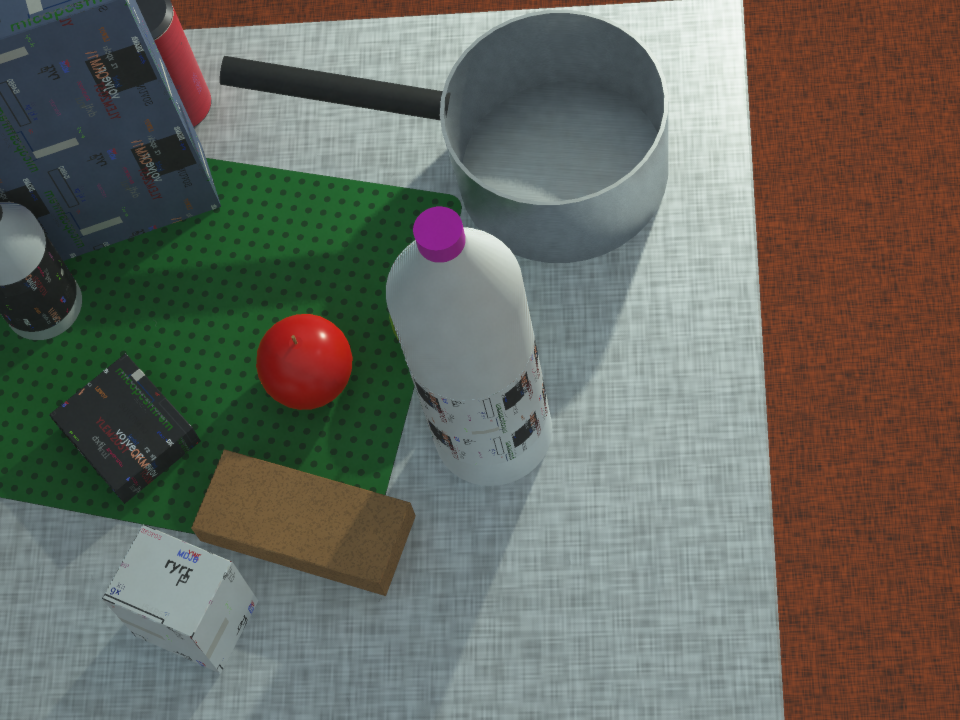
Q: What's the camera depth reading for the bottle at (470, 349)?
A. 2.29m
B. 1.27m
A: B
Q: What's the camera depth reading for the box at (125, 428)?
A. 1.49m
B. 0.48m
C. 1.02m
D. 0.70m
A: A
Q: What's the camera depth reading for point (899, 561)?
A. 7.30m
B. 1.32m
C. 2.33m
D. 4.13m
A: C
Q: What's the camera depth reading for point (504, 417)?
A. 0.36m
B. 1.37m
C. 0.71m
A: B
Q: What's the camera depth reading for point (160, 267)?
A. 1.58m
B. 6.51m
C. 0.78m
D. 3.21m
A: A
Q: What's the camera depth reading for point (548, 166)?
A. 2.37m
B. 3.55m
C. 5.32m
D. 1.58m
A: D
